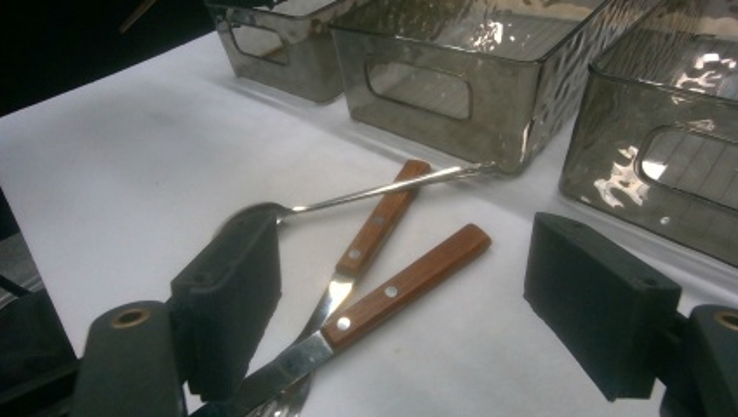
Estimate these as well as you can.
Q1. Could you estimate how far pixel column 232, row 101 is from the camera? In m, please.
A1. 0.372 m.

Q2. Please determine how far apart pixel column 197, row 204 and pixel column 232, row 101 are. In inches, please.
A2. 5.8 in.

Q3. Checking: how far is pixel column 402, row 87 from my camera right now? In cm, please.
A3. 25.2 cm.

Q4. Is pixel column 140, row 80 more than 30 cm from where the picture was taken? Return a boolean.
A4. True

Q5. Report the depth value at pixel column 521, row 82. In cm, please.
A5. 19.4 cm.

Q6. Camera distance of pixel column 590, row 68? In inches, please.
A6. 6.7 in.

